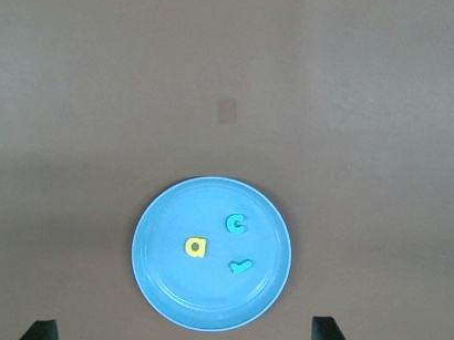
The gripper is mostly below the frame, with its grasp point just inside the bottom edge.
axial distance tip to the blue plate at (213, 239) (centimetres)	38.2
the blue plate lateral offset from the gripper axis (centimetres; positive means right)	0.7
